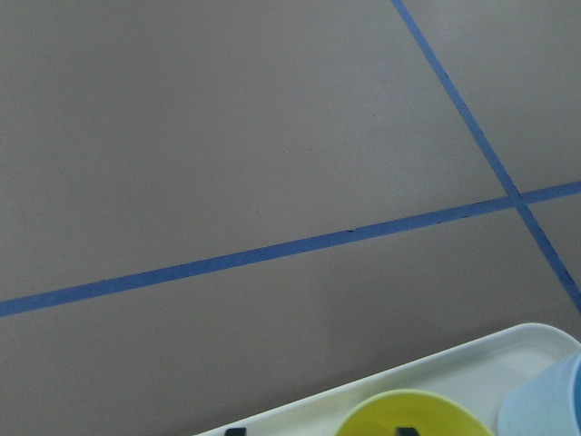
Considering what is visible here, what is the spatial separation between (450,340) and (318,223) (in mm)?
115

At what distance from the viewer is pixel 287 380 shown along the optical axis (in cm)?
24.8

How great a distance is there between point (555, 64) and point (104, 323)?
1.472ft

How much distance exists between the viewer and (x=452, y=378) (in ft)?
0.831

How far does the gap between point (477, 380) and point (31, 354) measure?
0.869ft

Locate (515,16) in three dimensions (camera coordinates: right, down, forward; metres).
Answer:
(0.233, -0.211, 0.436)

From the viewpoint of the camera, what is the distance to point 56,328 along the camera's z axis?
254mm

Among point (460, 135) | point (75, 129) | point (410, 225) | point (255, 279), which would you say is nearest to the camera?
point (255, 279)

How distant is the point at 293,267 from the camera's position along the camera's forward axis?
0.929ft

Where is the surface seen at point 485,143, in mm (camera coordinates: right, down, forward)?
(160, -64, 349)

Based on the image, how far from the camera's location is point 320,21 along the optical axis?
41.2 cm

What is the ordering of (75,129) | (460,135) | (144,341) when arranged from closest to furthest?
(144,341) < (75,129) < (460,135)

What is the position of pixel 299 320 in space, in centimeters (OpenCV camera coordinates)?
(0.5, 6.3, 26.6)

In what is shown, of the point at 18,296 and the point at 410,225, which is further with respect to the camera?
the point at 410,225

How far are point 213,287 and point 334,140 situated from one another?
15.2 centimetres

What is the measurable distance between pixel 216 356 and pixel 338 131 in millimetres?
198

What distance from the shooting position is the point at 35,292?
0.264m

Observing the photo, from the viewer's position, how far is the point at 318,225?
0.984ft

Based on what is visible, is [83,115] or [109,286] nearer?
[109,286]

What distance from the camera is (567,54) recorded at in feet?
1.352

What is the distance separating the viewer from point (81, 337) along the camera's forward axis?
0.828 ft

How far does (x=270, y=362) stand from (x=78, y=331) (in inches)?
4.60
